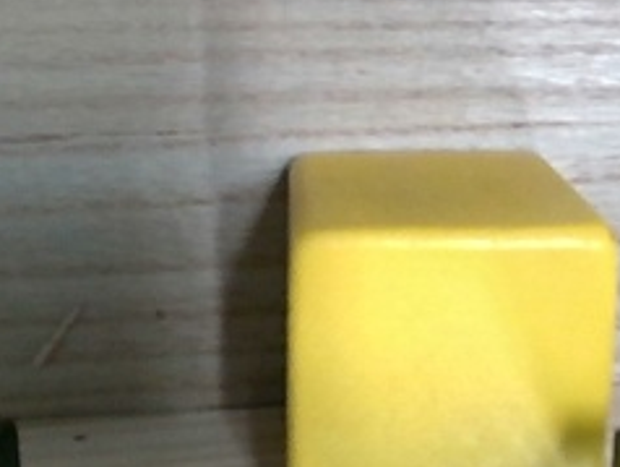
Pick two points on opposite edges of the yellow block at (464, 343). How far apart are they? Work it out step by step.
Physical size ≈ 4.8 cm
Endpoints: (290, 343), (610, 343)
Apparent size = 610 - 290 = 320 px
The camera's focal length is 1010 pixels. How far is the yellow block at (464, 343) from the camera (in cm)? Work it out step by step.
Depth = focal length · physical size / apparent size = 1010 · 4.8 / 320 = 15.2 cm
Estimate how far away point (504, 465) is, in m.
0.15
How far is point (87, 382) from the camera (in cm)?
19.3
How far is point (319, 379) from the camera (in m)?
0.15
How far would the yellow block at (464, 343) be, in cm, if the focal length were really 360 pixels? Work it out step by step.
Depth = focal length · physical size / apparent size = 360 · 4.8 / 320 = 5.4 cm
